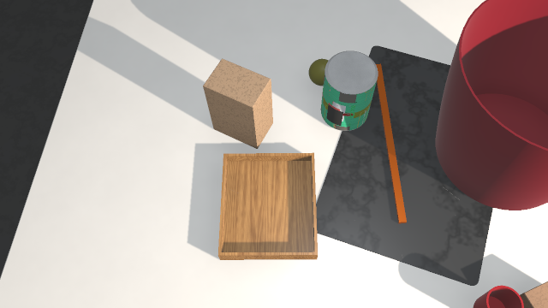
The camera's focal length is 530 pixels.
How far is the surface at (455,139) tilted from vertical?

Around 7 degrees

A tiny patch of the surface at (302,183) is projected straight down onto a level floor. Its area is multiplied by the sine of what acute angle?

Around 90 degrees

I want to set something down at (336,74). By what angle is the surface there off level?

Around 0 degrees

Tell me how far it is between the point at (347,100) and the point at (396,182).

Around 14.3 cm

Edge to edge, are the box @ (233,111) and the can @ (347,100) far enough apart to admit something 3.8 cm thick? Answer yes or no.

Yes

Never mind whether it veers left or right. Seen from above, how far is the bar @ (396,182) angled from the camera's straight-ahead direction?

Around 0 degrees

